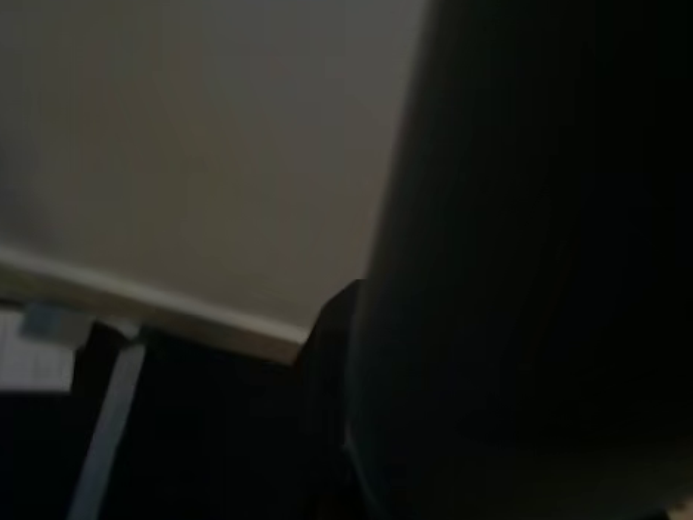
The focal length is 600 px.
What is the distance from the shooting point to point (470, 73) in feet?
0.30

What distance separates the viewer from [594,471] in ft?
0.19

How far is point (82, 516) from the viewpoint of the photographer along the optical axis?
72.6 centimetres

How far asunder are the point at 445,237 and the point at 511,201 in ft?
0.04

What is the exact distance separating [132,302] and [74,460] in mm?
196

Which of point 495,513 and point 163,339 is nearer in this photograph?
point 495,513

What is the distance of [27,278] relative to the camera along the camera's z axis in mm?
749

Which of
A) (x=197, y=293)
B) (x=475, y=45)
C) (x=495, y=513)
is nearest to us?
(x=495, y=513)

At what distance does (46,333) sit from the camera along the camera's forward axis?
0.78 metres

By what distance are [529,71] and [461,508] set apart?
46mm

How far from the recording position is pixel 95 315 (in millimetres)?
815

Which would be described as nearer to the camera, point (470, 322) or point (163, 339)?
point (470, 322)

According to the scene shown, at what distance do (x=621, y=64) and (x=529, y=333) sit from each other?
0.03m

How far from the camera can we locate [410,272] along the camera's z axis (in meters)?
0.07

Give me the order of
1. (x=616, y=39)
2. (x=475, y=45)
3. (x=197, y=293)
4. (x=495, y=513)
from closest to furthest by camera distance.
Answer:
(x=616, y=39), (x=495, y=513), (x=475, y=45), (x=197, y=293)

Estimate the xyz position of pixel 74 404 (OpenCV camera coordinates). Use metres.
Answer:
(-0.332, 0.176, 0.770)

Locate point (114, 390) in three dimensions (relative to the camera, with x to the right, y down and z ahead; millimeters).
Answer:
(-294, 166, 797)

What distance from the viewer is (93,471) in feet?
2.46

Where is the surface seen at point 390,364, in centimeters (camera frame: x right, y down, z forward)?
(0.5, 1.2, 6.9)

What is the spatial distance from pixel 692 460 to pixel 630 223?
32 millimetres

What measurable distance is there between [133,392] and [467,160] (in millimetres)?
814

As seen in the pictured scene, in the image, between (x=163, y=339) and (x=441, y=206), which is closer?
(x=441, y=206)

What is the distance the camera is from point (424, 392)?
0.06 m
